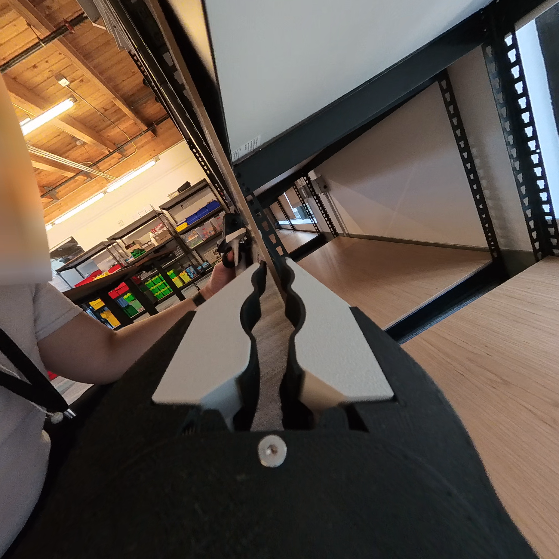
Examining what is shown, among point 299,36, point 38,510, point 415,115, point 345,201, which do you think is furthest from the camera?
point 345,201

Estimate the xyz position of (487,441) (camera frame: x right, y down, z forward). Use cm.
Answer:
(31.9, 24.8, 37.1)

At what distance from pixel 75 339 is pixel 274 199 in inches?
82.68

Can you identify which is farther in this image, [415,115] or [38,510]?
[415,115]

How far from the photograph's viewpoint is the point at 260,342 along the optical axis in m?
1.257

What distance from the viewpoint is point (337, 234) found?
1909mm

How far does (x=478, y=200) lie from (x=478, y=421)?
595 mm

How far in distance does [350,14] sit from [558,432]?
0.561 m

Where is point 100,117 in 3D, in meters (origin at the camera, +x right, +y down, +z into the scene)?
(-3.258, -2.961, 4.423)

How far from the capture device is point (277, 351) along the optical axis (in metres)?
1.099

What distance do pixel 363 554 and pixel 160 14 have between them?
0.588 feet

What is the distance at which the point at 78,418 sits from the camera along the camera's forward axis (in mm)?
390

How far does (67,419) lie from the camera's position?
378 millimetres

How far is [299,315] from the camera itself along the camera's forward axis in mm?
96

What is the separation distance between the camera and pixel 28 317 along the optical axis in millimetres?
362

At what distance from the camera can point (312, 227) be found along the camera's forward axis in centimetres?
244.4

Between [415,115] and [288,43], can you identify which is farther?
[415,115]

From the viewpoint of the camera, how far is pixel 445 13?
0.363 m

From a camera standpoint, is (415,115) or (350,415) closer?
(350,415)

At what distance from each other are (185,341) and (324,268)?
4.554 ft

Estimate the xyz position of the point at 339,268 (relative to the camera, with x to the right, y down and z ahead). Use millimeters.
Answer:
(323, -58, 1312)

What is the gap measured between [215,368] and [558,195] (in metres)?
0.874

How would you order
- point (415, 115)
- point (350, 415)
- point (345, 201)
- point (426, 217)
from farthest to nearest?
point (345, 201) > point (426, 217) > point (415, 115) > point (350, 415)
